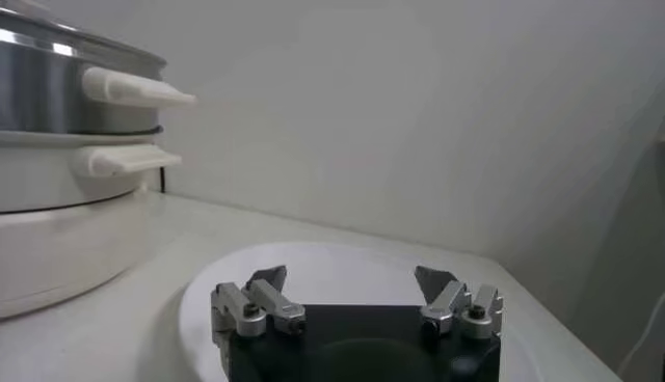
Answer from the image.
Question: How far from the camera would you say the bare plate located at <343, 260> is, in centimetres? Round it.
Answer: 44

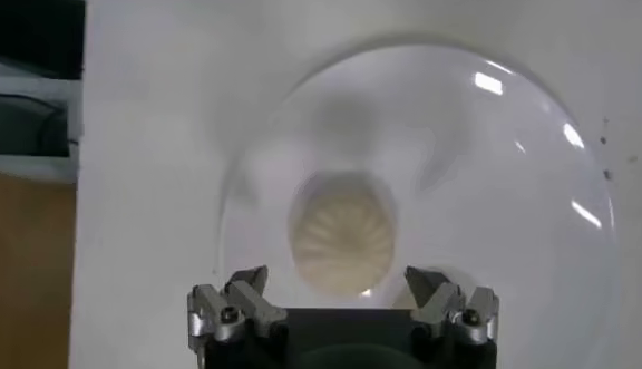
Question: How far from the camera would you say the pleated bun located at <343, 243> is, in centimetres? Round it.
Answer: 29

